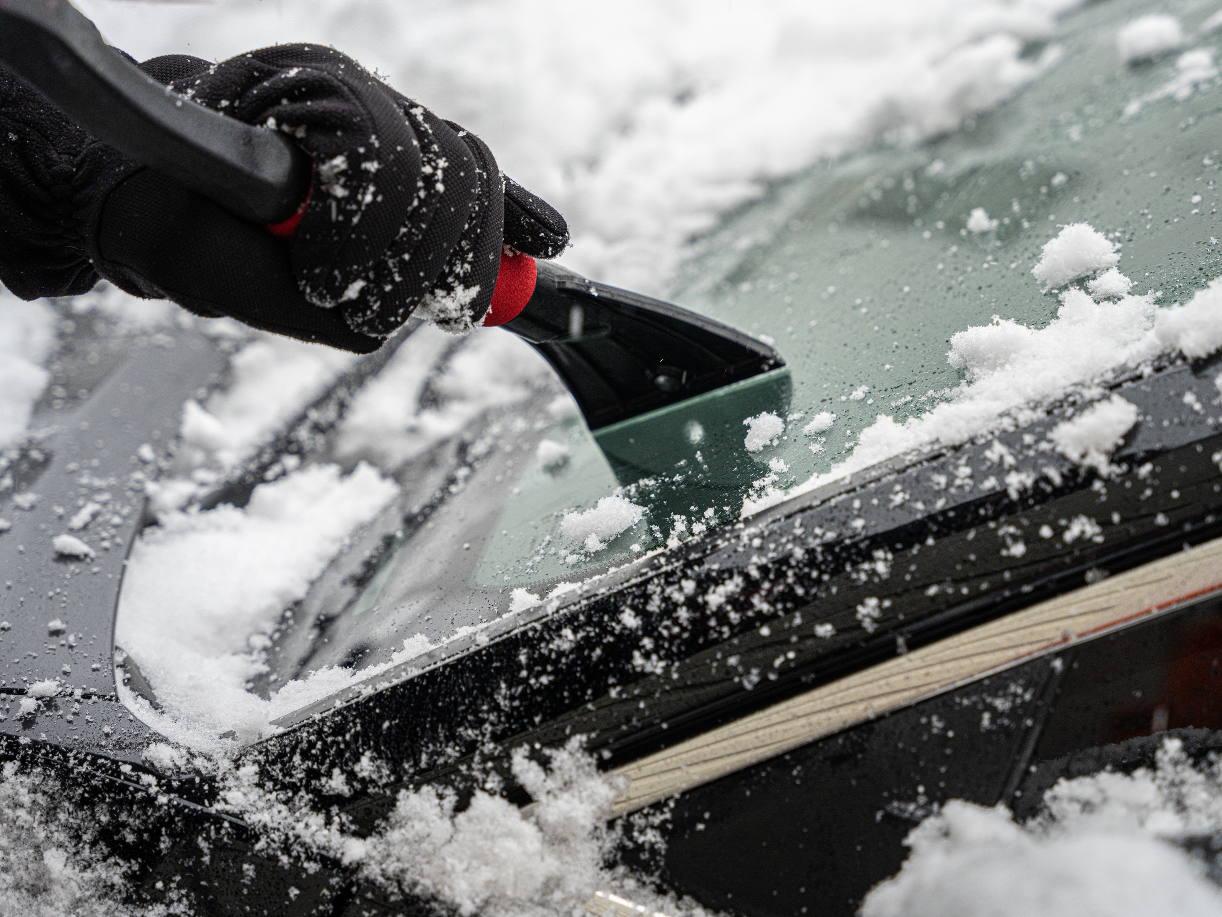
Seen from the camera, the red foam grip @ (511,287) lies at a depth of 370 millimeters.
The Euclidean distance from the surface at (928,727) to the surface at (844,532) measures 69 millimeters.
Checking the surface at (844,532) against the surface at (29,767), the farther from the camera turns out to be the surface at (29,767).
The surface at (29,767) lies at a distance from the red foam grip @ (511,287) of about 270 millimeters.
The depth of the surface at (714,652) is 280 millimeters.
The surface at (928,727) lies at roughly 272 millimeters from the camera.
